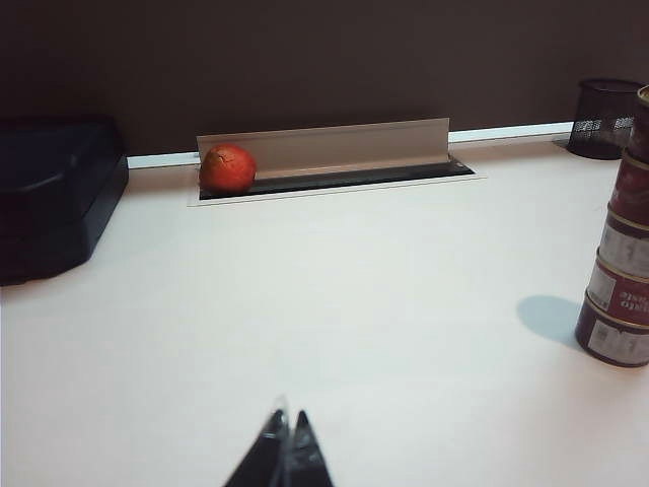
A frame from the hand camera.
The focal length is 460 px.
1. What's the depth of point (x=544, y=351) in this frame? Answer in a sentence.
Point (x=544, y=351) sits about 335 millimetres away.
2. What's the depth of point (x=426, y=148) in this frame? Answer in a sentence.
Point (x=426, y=148) sits about 702 millimetres away.
3. What's the depth of point (x=266, y=102) in this frame? Answer in a sentence.
Point (x=266, y=102) sits about 659 millimetres away.
4. What's the depth of point (x=172, y=349) in this frame? Answer in a sentence.
Point (x=172, y=349) sits about 345 millimetres away.
5. What's the depth of point (x=521, y=338) in this frame? Answer in a sentence.
Point (x=521, y=338) sits about 348 millimetres away.
6. What's the depth of point (x=618, y=433) in this frame? Answer in a sentence.
Point (x=618, y=433) sits about 273 millimetres away.
7. Say the depth of point (x=624, y=53). Answer in a sentence.
That's 723 millimetres.
